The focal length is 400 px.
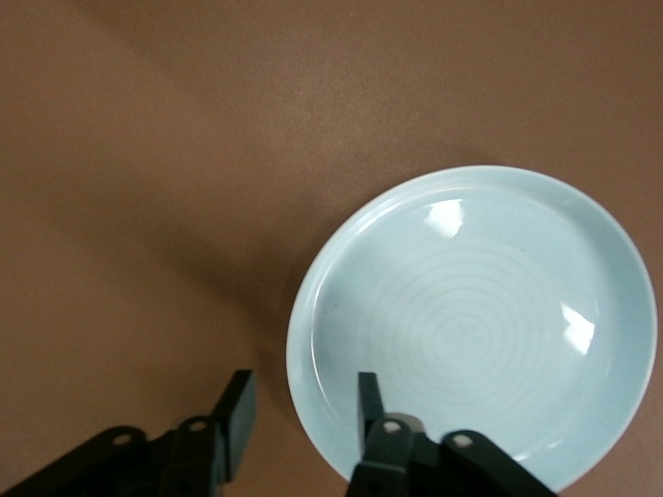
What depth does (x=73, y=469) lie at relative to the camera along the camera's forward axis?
97 millimetres

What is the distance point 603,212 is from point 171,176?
208 millimetres

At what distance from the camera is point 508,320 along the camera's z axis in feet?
0.698

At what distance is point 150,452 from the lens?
111 millimetres

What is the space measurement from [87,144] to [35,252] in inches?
2.37

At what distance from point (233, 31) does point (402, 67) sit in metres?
0.082

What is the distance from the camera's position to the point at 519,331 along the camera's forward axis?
214 mm

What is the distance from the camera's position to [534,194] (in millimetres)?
195

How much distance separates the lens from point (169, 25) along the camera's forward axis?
0.608 feet

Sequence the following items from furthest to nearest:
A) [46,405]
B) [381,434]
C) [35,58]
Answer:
[46,405] → [35,58] → [381,434]

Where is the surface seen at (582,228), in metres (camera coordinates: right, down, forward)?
(0.124, -0.011, 0.198)

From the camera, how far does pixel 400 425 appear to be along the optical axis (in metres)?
0.116

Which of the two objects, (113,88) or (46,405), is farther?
(46,405)

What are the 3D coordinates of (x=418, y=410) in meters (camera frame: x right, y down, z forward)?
(0.046, 0.088, 0.218)

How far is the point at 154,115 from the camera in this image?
19.1 cm

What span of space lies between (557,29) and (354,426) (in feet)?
0.748

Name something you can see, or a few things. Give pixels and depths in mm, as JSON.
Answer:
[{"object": "plate", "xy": [477, 322], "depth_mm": 212}]
